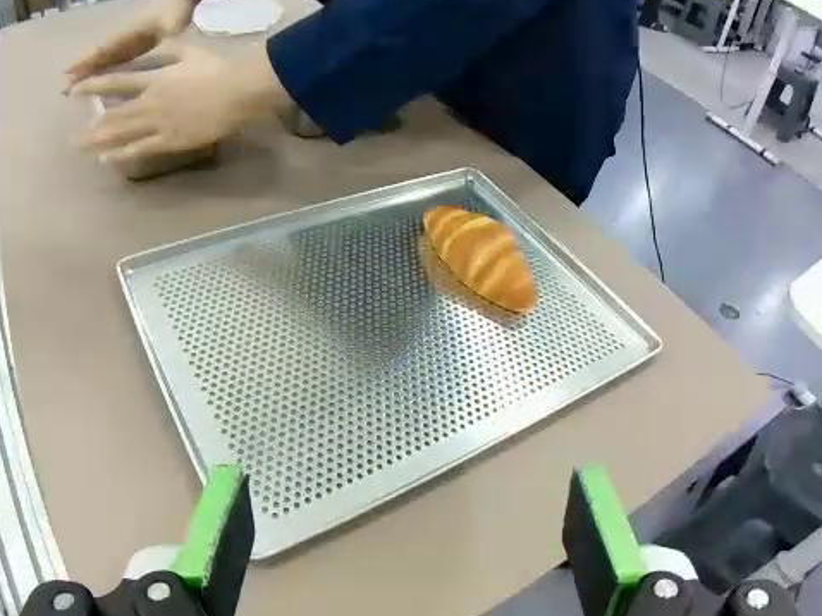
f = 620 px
Quick one: is the croissant at (482, 253) under 4 in wide? True or false? -> true
How far does the croissant at (482, 253) lie from the point of view of this shot? -> around 22 in
